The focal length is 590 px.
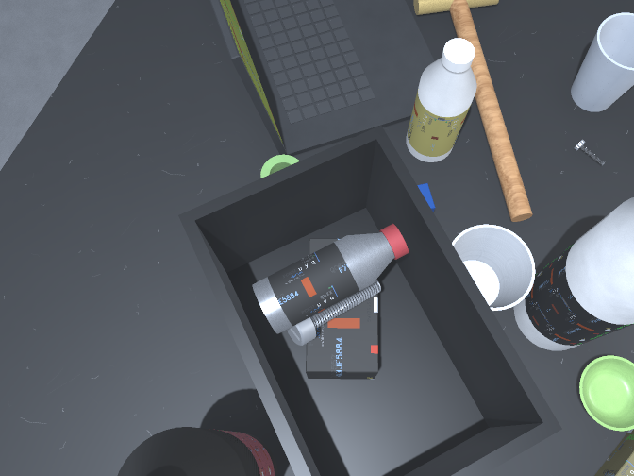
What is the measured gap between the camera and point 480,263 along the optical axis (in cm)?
66.9

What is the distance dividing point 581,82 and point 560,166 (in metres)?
0.105

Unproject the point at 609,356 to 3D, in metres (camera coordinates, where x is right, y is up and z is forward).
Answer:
(0.312, -0.126, 0.614)

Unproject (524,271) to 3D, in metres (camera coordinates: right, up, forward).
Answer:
(0.217, -0.035, 0.607)

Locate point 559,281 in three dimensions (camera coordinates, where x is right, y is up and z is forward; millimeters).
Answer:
(219, -40, 521)

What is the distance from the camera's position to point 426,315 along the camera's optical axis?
65.0 cm

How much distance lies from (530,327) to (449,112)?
0.243 m

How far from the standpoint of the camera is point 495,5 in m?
0.791

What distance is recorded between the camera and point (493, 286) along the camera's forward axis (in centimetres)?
66.0

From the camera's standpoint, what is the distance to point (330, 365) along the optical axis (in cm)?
57.2

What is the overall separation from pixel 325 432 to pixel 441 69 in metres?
0.388

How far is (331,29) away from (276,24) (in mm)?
72

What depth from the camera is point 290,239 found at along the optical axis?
0.672 metres

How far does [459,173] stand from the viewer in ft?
2.332

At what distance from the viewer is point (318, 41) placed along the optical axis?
761 millimetres

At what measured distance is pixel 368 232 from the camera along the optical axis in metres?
0.685

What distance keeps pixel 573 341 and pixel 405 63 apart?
39.5cm
